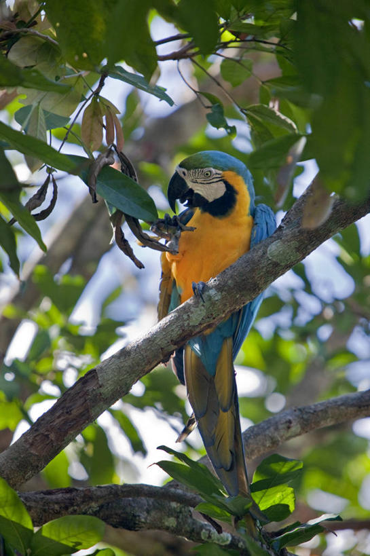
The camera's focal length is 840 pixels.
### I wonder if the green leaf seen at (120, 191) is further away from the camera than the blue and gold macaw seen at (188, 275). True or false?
False.

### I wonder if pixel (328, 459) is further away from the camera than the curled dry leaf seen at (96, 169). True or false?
True.

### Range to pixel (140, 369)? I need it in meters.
Roughly 1.515 m.

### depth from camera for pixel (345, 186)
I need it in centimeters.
I'd say 107.6 cm.

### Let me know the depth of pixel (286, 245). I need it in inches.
Roughly 59.7 in.

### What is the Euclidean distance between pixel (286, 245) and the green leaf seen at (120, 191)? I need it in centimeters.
Straight line: 31.7 cm.

